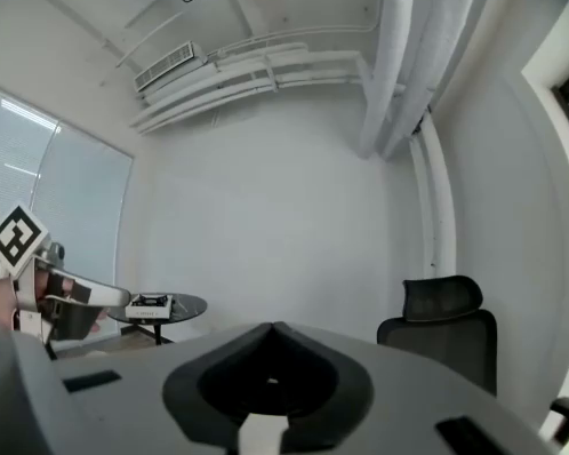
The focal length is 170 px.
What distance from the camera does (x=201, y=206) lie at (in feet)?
5.741

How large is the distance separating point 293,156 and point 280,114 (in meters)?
0.591

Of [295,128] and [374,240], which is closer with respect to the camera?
[374,240]

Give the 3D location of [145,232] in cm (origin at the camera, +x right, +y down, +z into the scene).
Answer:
(-185.4, 5.0, 189.5)

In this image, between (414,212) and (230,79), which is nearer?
(414,212)

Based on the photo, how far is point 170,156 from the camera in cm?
204.8

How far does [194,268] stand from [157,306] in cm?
82.9

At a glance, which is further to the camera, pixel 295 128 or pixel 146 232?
pixel 146 232

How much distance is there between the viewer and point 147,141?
203.3 cm

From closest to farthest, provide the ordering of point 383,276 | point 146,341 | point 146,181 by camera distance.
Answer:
point 383,276 < point 146,341 < point 146,181

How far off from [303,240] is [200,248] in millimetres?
1061

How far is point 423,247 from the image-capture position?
1.233 metres

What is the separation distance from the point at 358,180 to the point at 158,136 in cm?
294.6

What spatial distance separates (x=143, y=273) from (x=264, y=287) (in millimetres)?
1710

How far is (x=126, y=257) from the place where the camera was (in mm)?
1726

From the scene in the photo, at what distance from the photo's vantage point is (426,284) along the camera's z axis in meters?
0.583

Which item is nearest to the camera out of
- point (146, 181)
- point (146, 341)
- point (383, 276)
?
point (383, 276)

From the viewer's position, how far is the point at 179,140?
2069 mm

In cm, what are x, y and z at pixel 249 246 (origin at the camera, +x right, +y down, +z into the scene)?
(-31.9, 17.3, 155.0)

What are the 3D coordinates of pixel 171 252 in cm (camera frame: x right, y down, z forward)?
(-129.8, 27.6, 173.8)

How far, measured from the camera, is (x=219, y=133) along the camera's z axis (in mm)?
1901

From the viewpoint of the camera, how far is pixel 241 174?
1711mm

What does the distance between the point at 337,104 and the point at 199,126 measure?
5.830 ft
